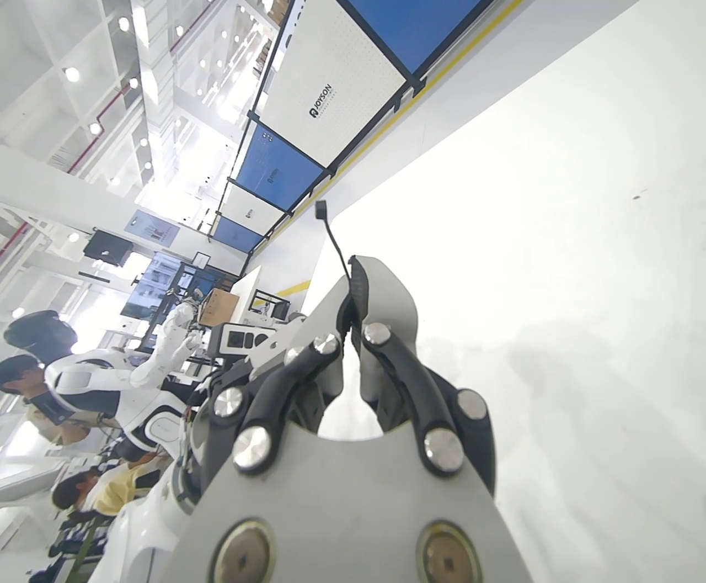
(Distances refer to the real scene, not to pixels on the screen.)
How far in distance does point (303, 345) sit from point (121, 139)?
581.6cm

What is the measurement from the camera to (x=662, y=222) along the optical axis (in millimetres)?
164

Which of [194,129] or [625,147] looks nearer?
[625,147]

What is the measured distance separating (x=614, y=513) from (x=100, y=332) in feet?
17.608

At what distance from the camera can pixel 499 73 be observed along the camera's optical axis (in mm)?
1387

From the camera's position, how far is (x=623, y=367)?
0.153 metres

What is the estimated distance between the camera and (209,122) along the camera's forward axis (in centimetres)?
429.1

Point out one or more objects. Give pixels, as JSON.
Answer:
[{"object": "thin black plastic zip tie", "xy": [337, 242]}]

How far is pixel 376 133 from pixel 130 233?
3.770m

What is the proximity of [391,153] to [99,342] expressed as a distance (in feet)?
15.653

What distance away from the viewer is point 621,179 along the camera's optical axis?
7.53 inches

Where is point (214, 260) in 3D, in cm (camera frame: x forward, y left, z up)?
(419.5, 270.5, 21.6)

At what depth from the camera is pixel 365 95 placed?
7.020ft

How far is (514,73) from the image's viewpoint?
1290 mm

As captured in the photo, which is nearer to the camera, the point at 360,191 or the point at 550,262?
the point at 550,262

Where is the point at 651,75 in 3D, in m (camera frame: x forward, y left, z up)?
(0.200, -0.230, 0.162)

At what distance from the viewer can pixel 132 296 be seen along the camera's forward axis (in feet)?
11.614
